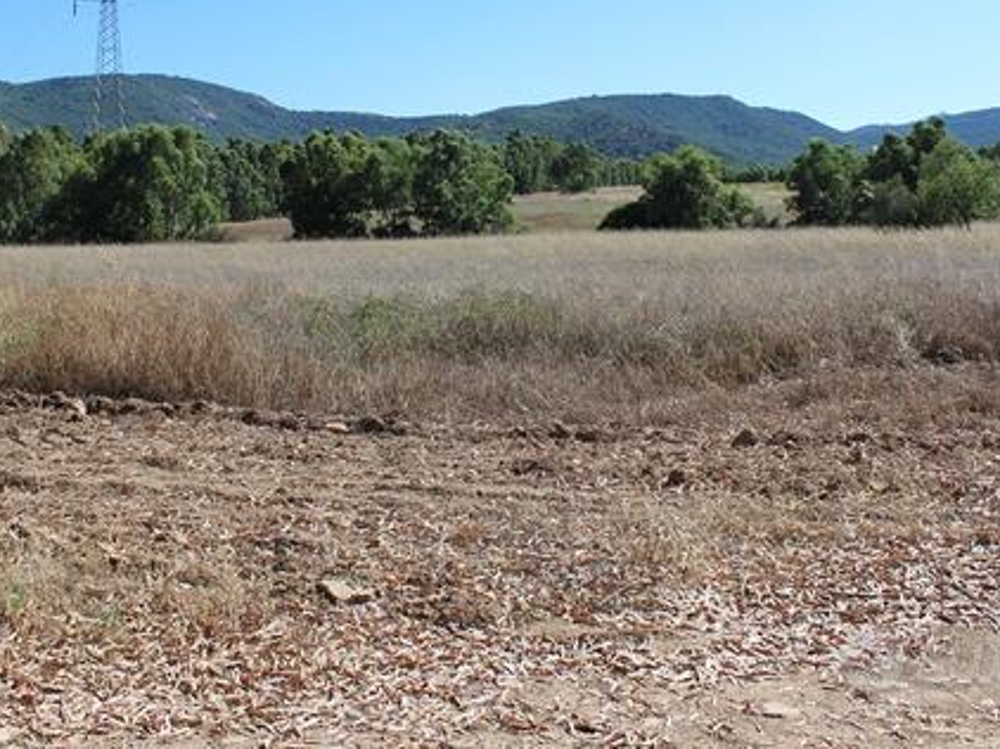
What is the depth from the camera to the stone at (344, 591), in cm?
458.6
